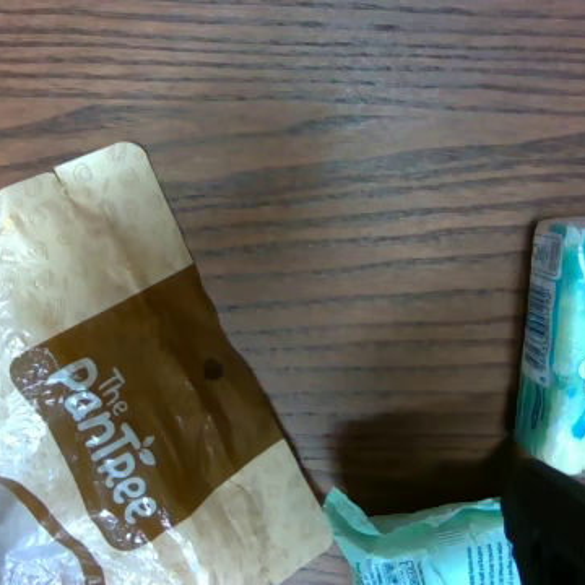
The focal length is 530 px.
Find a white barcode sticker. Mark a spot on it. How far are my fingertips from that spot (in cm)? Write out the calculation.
Where the fingertips would meet: at (250, 483), depth ≈ 9.5 cm
White barcode sticker: at (543, 286), depth ≈ 15.5 cm
Forward = object depth - fingertip depth = 15.5 - 9.5 = 6.0 cm
Right of the fingertips ≈ 8.7 cm
Down from the fingertips ≈ -3.6 cm
Straight-line distance = √(forward² + right² + down²) = √(6.0² + 8.7² + (-3.6)²) = 11.2 cm
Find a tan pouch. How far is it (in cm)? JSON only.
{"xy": [56, 368], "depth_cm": 14.9}
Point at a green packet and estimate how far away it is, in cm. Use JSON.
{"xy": [442, 545], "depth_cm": 15.6}
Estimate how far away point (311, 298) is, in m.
0.176
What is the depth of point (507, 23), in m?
0.153
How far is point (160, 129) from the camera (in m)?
0.166
